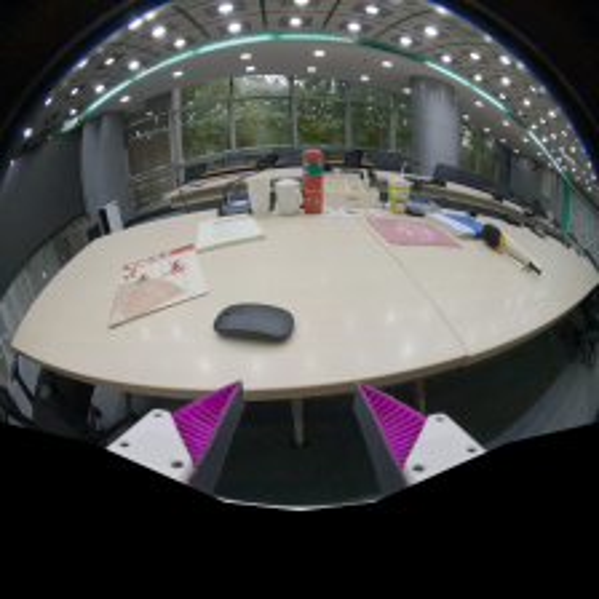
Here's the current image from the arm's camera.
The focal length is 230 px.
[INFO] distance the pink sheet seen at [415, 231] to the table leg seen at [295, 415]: 0.780 metres
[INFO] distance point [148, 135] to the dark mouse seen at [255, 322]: 5.898 metres
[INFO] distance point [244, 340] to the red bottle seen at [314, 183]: 0.600 metres
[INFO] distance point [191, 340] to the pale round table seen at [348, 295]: 0.253 metres
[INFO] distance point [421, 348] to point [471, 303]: 0.181 metres
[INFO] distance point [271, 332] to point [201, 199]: 1.890 metres
